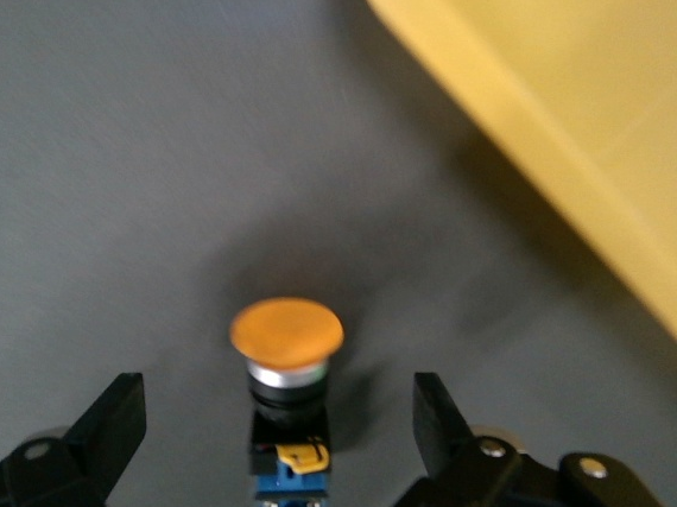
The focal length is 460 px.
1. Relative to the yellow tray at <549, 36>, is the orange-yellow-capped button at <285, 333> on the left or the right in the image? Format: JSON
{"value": "left"}
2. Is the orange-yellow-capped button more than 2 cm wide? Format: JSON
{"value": true}
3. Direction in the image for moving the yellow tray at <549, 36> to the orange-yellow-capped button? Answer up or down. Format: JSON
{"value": "down"}
